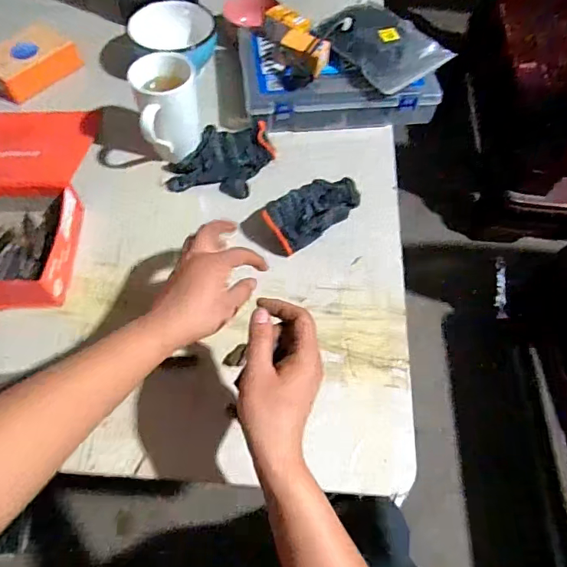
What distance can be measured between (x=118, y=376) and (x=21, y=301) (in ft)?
0.90

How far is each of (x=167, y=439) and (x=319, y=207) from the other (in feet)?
1.63

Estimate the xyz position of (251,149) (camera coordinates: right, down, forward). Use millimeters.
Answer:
(-46, -194, 654)

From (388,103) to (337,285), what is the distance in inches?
11.81

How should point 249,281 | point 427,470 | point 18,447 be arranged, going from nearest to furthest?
point 18,447 → point 249,281 → point 427,470

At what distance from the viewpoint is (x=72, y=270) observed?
56.2cm

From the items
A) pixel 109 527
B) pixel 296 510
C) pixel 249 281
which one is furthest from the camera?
pixel 109 527

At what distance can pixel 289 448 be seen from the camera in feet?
1.16

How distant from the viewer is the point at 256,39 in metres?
0.72

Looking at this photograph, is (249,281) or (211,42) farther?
(211,42)

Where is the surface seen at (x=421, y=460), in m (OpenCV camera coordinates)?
(0.289, 0.370, 0.947)

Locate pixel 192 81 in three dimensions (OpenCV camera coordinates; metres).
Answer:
(-0.118, -0.263, 0.592)

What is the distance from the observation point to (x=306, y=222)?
0.58 m

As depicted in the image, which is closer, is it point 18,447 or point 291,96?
point 18,447

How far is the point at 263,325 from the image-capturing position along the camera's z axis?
0.38m

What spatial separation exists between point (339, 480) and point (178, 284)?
0.26 m

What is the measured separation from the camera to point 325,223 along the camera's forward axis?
1.912ft

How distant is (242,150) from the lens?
0.65 m

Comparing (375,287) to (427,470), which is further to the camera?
(427,470)

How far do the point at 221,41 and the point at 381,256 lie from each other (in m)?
0.48

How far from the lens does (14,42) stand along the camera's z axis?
71.1cm

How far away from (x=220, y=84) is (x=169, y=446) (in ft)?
2.05

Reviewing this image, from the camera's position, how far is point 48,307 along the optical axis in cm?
54.4
